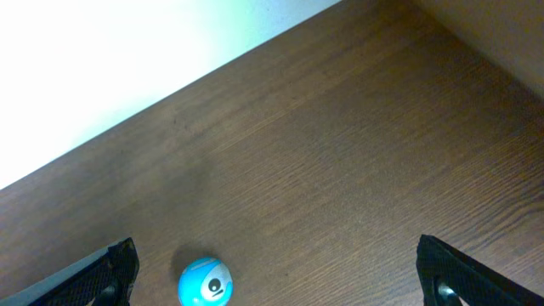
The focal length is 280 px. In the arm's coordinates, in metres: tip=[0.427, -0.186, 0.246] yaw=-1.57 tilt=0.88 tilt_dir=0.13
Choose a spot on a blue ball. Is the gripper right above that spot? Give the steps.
Blue ball: at (206, 286)
Going straight down, the gripper lands at: (305, 272)
Error right in the picture ≈ -0.098 m
Error up in the picture ≈ -0.014 m
Picture right, in the arm's axes = (cos(yaw), sin(yaw)) = (cos(-1.57), sin(-1.57)) = (0.001, -1.000)
Picture up, in the arm's axes = (-sin(yaw), cos(yaw)) = (1.000, 0.001)
Move = error right × picture right + error up × picture up = -0.098 × (0.001, -1.000) + (-0.014) × (1.000, 0.001) = (-0.014, 0.098) m
Target = tip + move = (0.427, -0.186) + (-0.014, 0.098) = (0.413, -0.088) m
Distance to move = √((-0.014)² + 0.098²) = 0.099 m
Lined up (within 0.02 m)? 0.099 ≥ 0.02, so no
